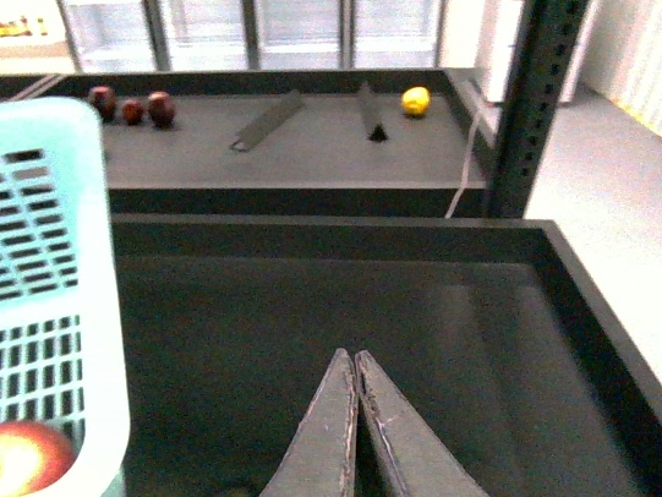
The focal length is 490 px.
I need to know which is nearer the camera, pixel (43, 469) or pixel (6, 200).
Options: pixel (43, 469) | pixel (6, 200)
pixel (43, 469)

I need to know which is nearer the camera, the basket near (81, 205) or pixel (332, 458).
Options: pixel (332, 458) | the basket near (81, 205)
pixel (332, 458)

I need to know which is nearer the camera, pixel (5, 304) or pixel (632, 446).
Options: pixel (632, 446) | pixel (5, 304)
pixel (5, 304)

